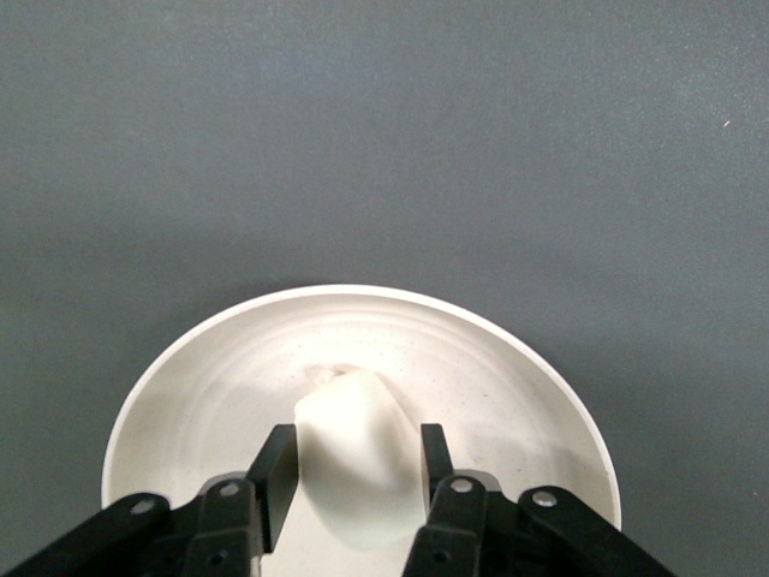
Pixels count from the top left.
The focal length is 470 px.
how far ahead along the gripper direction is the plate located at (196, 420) Still 24 millimetres.
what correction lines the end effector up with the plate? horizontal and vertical That's 67 millimetres to the left and 9 millimetres up.
